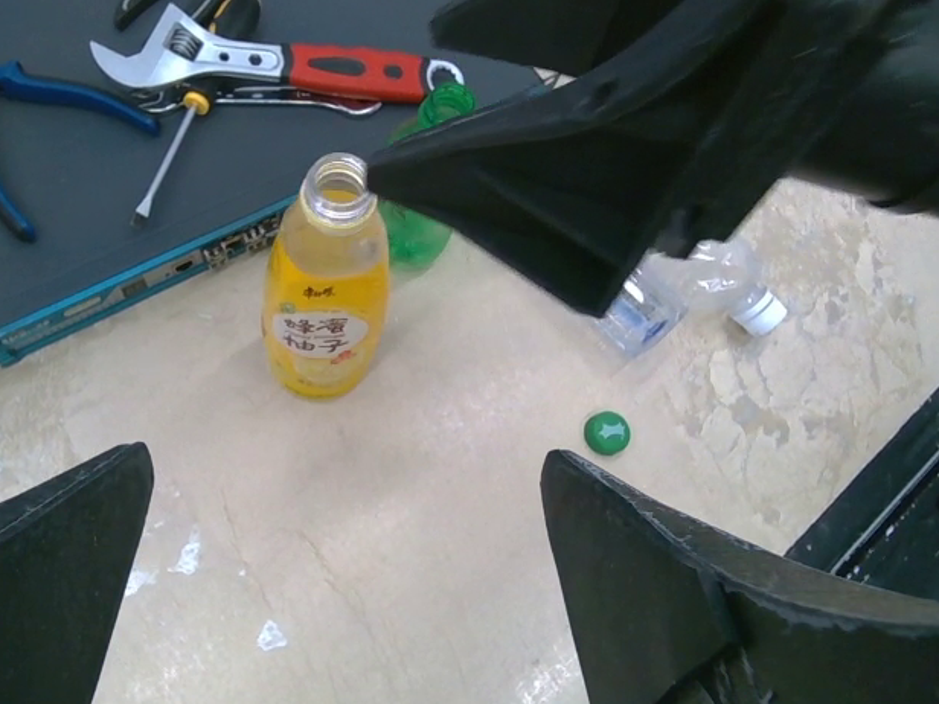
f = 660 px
Q1. If the camera pans right, will the orange-yellow plastic bottle at x=326, y=275 drift toward the middle of the frame?
A) yes
B) no
A1. B

Q2. Numbering them 1 and 2 from the right in this photo, which gets number 1, the small green plastic bottle at x=407, y=244 or the screwdriver at x=237, y=19?
A) the small green plastic bottle
B) the screwdriver
A2. A

Q3. Gripper's leading side when heading for the screwdriver at x=237, y=19, camera view: right or left?
A) left
B) right
A3. A

Q4. If y coordinates were measured upward from the bottom edge of the photo, which of the orange-yellow plastic bottle at x=326, y=275 or the screwdriver at x=237, y=19 would have the larger y?
A) the orange-yellow plastic bottle
B) the screwdriver
A4. B

Q5. To put the orange-yellow plastic bottle at x=326, y=275 at the image centre by turning the camera, should the camera turn right or left?
A) right
B) left
A5. B

Q6. Dragging both straight at the camera, does the orange-yellow plastic bottle at x=326, y=275 reach it before the screwdriver at x=237, y=19?
A) yes
B) no
A6. A

